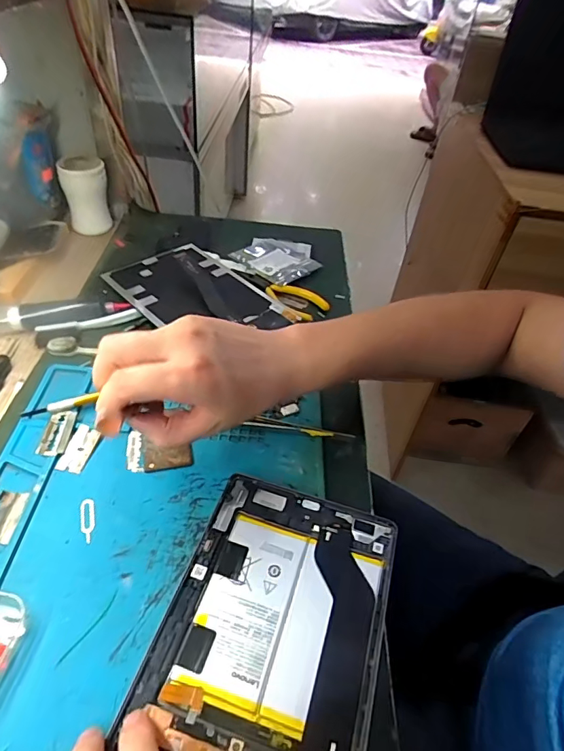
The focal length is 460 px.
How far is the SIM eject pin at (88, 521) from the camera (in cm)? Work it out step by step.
Edge pixels: (87, 499), (87, 543)
Real size ≈ 3.1 cm
Apparent size = 543 − 499 = 44 px
Distance from the camera = focal length × real size ÷ apparent size = 460 × 3.1 ÷ 44 = 32.4 cm
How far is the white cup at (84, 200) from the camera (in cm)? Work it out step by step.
Edge pixels: (79, 156), (92, 236)
Real size ≈ 10.4 cm
Apparent size = √((92 − 79)² + (236 − 156)²) = 81 px
Distance from the camera = focal length × real size ÷ apparent size = 460 × 10.4 ÷ 81 = 59.1 cm
